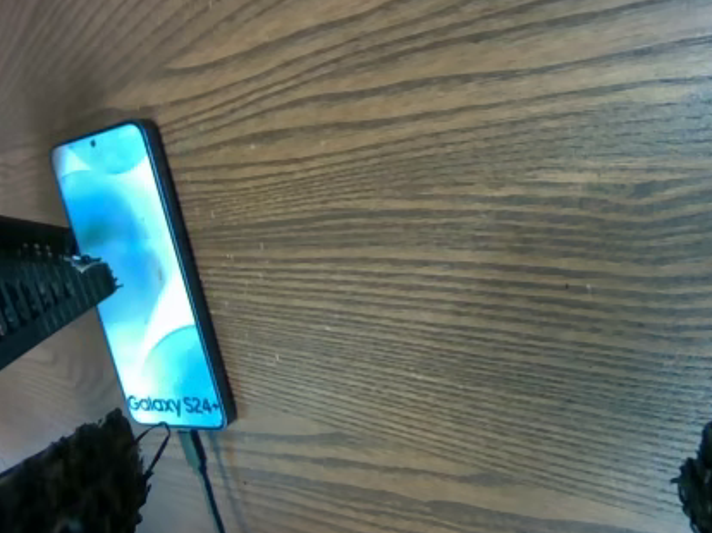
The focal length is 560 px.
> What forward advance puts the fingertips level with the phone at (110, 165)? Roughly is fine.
approximately 0.19 m
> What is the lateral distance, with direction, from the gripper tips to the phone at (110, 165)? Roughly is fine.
left 0.16 m
